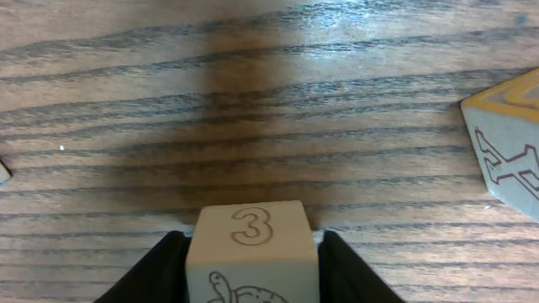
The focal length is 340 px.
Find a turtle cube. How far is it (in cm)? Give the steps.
Location: (253, 259)
Edge pixels: (186, 259), (316, 259)
Size in pixels = 316 − 186 = 130 px
Actual size ≈ 2.9 cm
Distance from the camera = focal length × actual size / size in pixels = 340 × 2.9 / 130 = 7.6 cm
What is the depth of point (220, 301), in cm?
7.6
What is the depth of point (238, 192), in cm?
10.3
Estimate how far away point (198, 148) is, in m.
0.100
